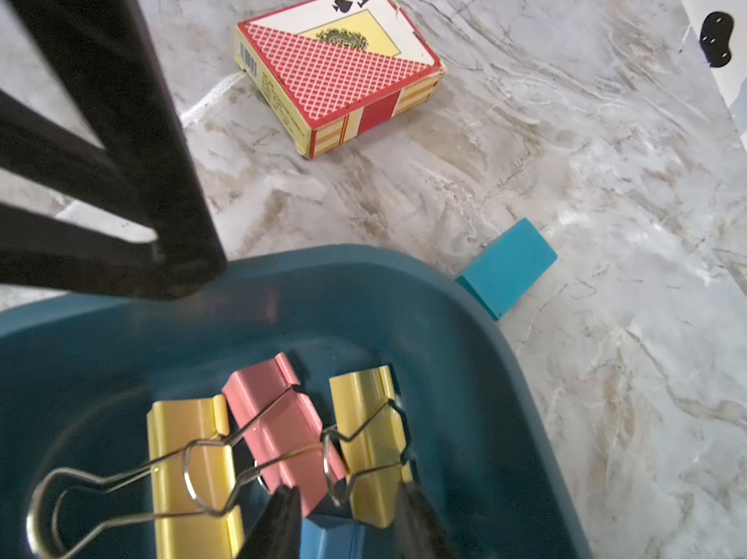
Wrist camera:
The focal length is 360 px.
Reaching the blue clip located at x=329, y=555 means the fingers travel one centimetre to the left, four centimetres down and one centimetre forward.
